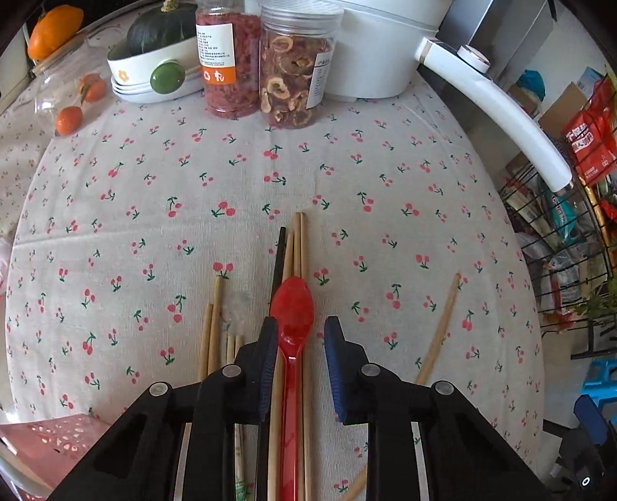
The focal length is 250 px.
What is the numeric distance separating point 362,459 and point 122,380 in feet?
0.564

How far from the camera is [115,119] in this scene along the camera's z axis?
0.606 ft

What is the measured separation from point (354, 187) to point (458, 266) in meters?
0.113

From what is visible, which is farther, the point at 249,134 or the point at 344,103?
the point at 344,103

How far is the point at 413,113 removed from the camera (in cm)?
25.0

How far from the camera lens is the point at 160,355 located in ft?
0.408

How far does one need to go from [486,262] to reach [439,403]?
18.6cm

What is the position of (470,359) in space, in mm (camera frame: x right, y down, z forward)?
(132, 86, 151)

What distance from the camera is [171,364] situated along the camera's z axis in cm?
12.4

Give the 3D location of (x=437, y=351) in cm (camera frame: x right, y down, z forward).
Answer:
(9.7, 7.3, 15.1)

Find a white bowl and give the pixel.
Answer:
(138,71)

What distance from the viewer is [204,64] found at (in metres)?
0.146

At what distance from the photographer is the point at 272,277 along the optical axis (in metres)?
0.156

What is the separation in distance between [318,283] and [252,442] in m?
0.113

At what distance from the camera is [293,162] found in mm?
191

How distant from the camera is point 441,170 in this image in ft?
0.721

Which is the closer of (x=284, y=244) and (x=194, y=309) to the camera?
(x=194, y=309)
